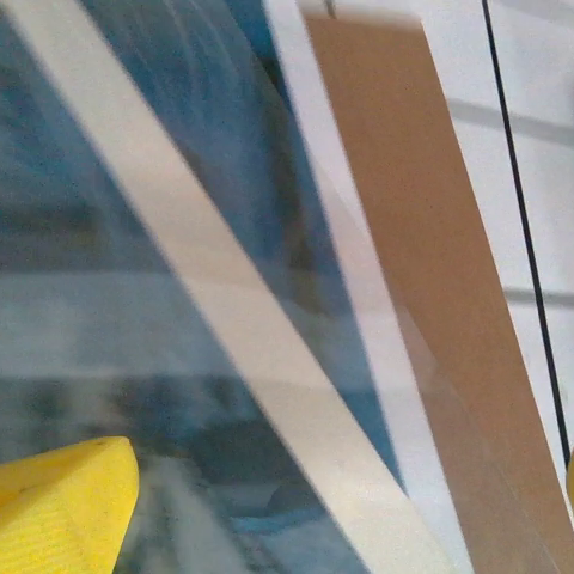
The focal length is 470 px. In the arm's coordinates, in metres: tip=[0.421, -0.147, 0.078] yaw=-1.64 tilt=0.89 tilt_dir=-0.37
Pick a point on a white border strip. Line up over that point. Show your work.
White border strip: pixel (385, 529)
Where the gripper would land: (274, 467)
Gap right in the picture ≈ 0.039 m
Gap up in the picture ≈ -0.019 m
Picture right, in the arm's axes = (cos(yaw), sin(yaw)) = (cos(-1.64), sin(-1.64)) = (-0.069, -0.998)
Picture up, in the arm's axes = (-sin(yaw), cos(yaw)) = (0.998, -0.069)
Move = gap right × picture right + gap up × picture up = 0.039 × (-0.069, -0.998) + (-0.019) × (0.998, -0.069) = (-0.022, -0.038) m
Target = tip + move = (0.421, -0.147) + (-0.022, -0.038) = (0.399, -0.185) m
Length of the move = √((-0.022)² + (-0.038)²) = 0.044 m
Lined up to begin with (within 0.02 m)? 0.044 ≥ 0.02, so no
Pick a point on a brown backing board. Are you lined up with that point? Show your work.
Brown backing board: pixel (383, 84)
Where the gripper would land: (274, 467)
Gap right in the picture ≈ 0.042 m
Gap up in the picture ≈ 0.175 m
Picture right, in the arm's axes = (cos(yaw), sin(yaw)) = (cos(-1.64), sin(-1.64)) = (-0.069, -0.998)
Picture up, in the arm's axes = (-sin(yaw), cos(yaw)) = (0.998, -0.069)
Move = gap right × picture right + gap up × picture up = 0.042 × (-0.069, -0.998) + 0.175 × (0.998, -0.069) = (0.172, -0.054) m
Target = tip + move = (0.421, -0.147) + (0.172, -0.054) = (0.593, -0.201) m
Length of the move = √(0.172² + (-0.054)²) = 0.180 m
Lined up (within 0.02 m)? 0.180 ≥ 0.02, so no
